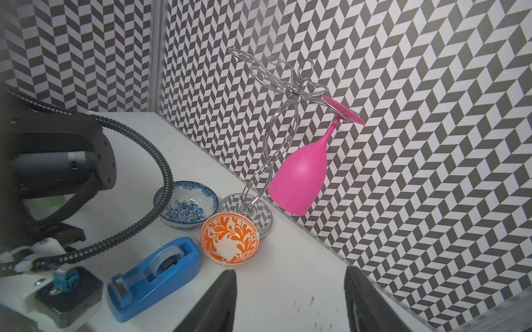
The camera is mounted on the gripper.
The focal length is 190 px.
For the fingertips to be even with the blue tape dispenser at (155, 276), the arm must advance 124 mm.
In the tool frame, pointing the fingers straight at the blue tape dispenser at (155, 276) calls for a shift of 192 mm left and 172 mm down.
